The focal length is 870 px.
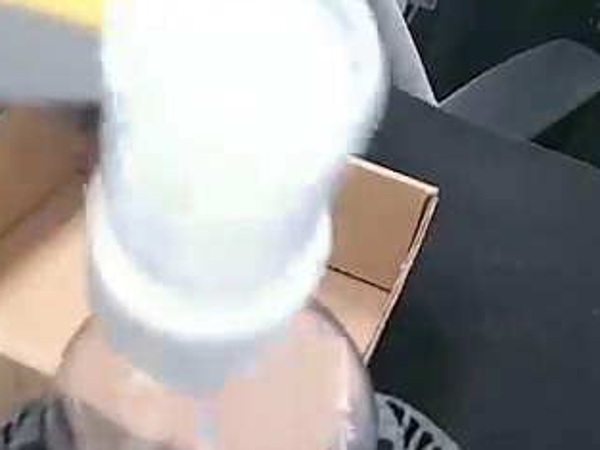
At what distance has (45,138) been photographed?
341 mm

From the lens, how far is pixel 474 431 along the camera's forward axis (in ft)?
0.960

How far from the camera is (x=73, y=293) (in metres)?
0.315

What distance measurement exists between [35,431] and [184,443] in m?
0.027

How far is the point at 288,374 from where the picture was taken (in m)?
0.102

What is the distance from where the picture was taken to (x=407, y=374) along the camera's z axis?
0.309m

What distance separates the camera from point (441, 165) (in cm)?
42.3

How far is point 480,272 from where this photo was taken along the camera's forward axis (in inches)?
14.26

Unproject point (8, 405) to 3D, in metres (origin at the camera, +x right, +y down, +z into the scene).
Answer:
(-0.081, 0.050, 0.236)

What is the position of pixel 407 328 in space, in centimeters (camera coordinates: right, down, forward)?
(4.0, 3.9, 32.9)

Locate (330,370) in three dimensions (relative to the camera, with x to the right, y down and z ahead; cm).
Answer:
(0.4, 1.8, 10.7)

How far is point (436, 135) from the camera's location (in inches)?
17.55

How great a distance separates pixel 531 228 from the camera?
1.290ft
